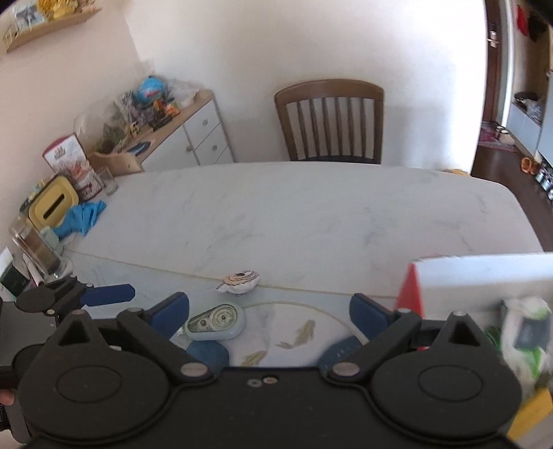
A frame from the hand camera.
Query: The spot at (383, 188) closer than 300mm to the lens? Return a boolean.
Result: False
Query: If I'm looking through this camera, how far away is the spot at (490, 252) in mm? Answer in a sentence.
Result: Its depth is about 286mm.
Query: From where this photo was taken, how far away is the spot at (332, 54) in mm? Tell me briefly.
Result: 844mm or so.
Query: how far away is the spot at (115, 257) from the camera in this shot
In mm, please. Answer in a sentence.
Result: The camera is 463mm from the spot at (115, 257).
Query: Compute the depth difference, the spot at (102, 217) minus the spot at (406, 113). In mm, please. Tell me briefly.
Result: Something like -347mm.
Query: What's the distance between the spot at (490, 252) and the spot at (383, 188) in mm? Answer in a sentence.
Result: It's about 226mm.
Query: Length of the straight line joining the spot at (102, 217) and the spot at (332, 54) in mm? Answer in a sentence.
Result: That's roughly 1027mm.
